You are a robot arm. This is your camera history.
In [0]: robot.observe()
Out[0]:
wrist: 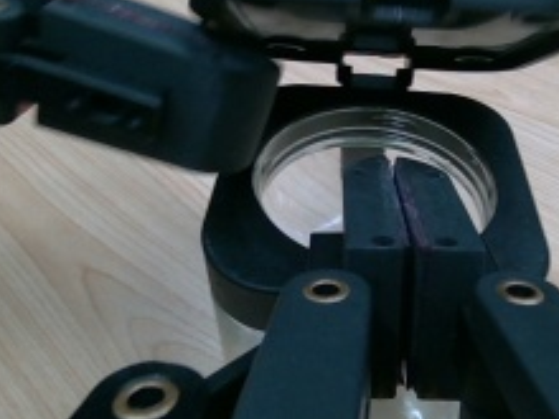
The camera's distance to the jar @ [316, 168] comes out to 14.6 cm.
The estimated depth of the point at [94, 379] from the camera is 18.5 cm.
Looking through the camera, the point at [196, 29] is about 10.3 cm away.
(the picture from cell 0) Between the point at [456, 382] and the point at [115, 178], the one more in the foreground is the point at [456, 382].
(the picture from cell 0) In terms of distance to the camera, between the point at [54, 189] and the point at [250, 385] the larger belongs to the point at [54, 189].
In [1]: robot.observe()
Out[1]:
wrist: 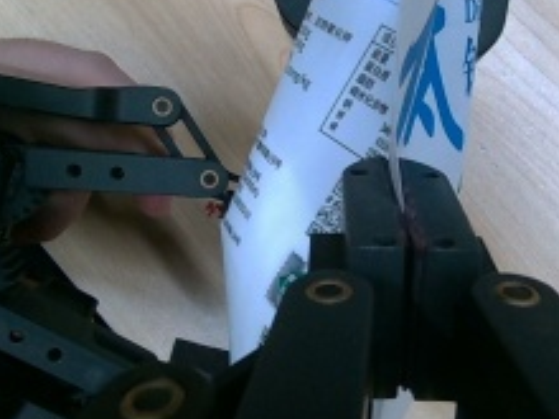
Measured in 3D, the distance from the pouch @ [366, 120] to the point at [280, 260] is 4.3 cm.
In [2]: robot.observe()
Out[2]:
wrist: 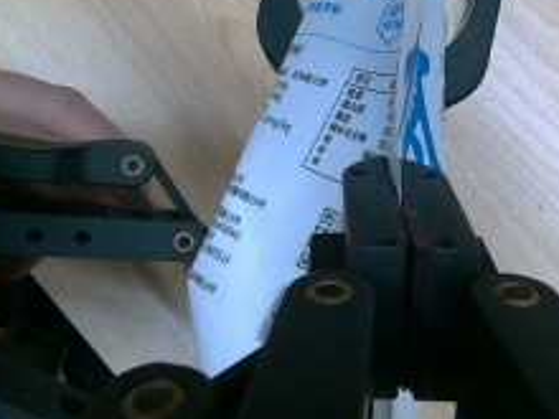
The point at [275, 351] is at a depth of 6.1 cm.
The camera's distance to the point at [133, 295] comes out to 25.7 cm.
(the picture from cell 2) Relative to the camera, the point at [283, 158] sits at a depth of 13.4 cm.
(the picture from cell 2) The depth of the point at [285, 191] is 13.2 cm.
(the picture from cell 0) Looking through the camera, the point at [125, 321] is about 20.1 cm away.
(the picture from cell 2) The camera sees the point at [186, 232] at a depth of 14.1 cm.
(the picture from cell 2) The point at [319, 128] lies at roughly 12.1 cm from the camera.
